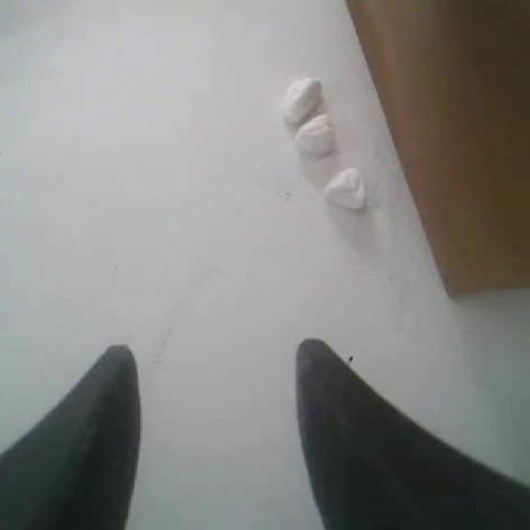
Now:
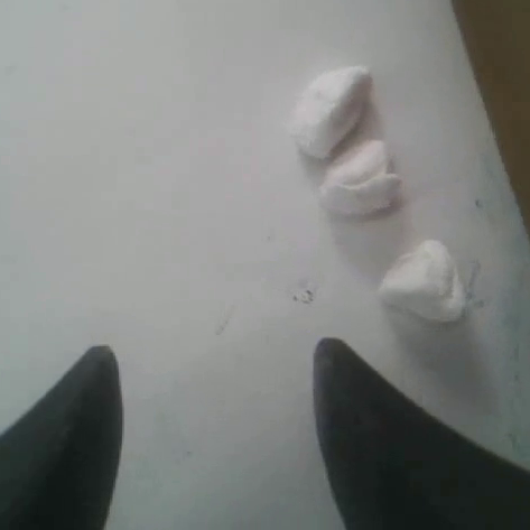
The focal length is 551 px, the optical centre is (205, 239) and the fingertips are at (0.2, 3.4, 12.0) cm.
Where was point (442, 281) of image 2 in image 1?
[354, 182]
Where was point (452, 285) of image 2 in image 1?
[359, 184]
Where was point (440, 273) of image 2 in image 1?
[354, 178]
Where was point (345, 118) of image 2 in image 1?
[308, 100]
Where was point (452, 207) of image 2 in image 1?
[363, 152]
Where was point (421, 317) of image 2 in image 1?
[344, 207]
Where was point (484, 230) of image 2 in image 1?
[379, 165]
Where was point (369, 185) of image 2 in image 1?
[319, 134]
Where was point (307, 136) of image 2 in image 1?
[289, 111]
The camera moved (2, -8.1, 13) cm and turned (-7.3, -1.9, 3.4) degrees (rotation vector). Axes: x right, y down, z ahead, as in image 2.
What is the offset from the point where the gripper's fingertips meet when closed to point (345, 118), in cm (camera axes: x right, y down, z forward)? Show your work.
Match in image 1: (308, 100)
Lens distortion: small
Corrected for the turn = (308, 100) rotated by (7.3, 1.9, -3.4) degrees = (321, 14)
Parallax in y = 14 − 118 = -104 px
Pixels from centre = 14 − 239 = -225 px
Depth = (focal length × move down − pixels from centre × move ahead) / parallax = (551 × (-8.1) − (-225) × 13) / (-104) = (-4463.1 − (-2925)) / (-104) = -1538.1 / (-104) = 14.8 cm
Right of the camera = (x − centre x) × depth / focal length = (345 − 205) × 14.8 / 551 = 3.8 cm
Down from the camera = (y − centre y) × depth / focal length = (118 − 239) × 14.8 / 551 = -3.3 cm
From the fingertips = (right, down, depth) − fingertips = (3.8, -3.3, 14.8) − (0.2, 3.4, 12.0) = (3.6, -6.7, 2.8) cm
Would closing now pinch that exact spot? no
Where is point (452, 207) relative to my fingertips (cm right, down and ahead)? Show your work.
Match in image 1: (363, 152)
Lens distortion: small
Corrected for the turn = (363, 152) rotated by (7.3, 1.9, -3.4) degrees = (380, 67)
Parallax in y = 67 − 207 = -140 px
Pixels from centre = 67 − 239 = -172 px
Depth = (focal length × move down − pixels from centre × move ahead) / parallax = (551 × (-8.1) − (-172) × 13) / (-140) = (-4463.1 − (-2236)) / (-140) = -2227.1 / (-140) = 15.9 cm
Right of the camera = (x − centre x) × depth / focal length = (452 − 205) × 15.9 / 551 = 7.1 cm
Down from the camera = (y − centre y) × depth / focal length = (207 − 239) × 15.9 / 551 = -0.9 cm
From the fingertips = (right, down, depth) − fingertips = (7.1, -0.9, 15.9) − (0.2, 3.4, 12.0) = (6.9, -4.3, 3.9) cm
Would closing now pinch that exact spot? no
